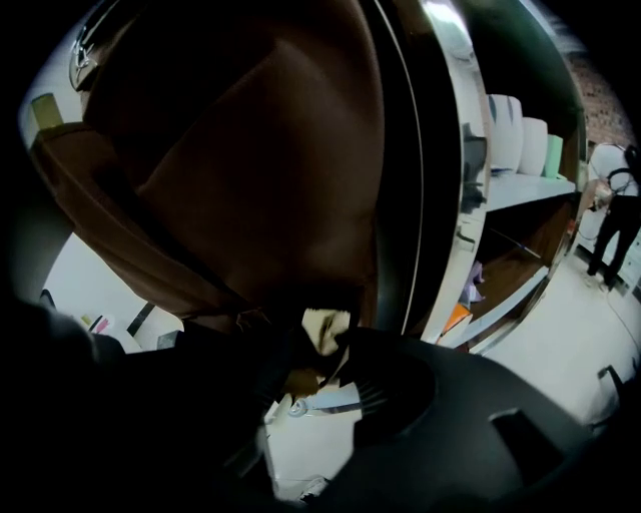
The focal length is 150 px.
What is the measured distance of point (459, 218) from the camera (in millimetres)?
54

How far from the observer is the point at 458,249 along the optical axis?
0.06m
